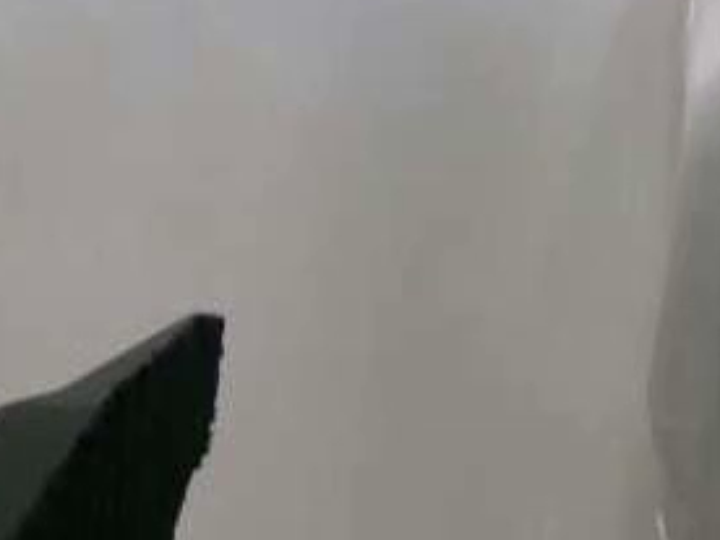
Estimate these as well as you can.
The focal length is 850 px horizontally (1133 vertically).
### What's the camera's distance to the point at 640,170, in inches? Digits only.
17.6

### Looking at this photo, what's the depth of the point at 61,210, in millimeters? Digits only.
495

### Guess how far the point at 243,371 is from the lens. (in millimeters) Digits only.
504

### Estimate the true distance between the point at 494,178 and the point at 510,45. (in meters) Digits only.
0.053

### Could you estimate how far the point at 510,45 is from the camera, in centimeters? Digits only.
44.2

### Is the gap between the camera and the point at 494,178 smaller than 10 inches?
no

